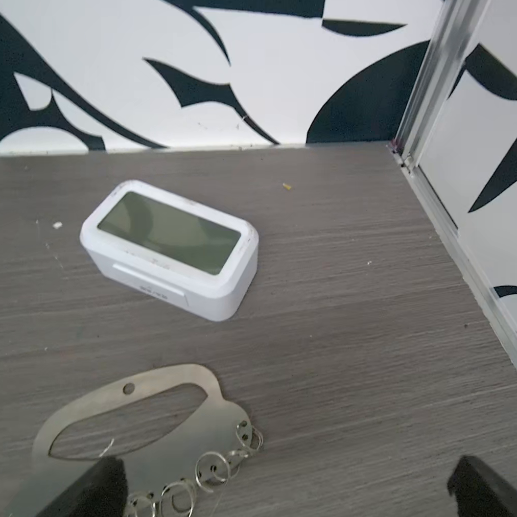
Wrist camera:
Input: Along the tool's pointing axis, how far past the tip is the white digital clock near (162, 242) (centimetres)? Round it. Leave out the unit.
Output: 20
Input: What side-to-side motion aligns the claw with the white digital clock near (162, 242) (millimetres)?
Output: 100 to the left
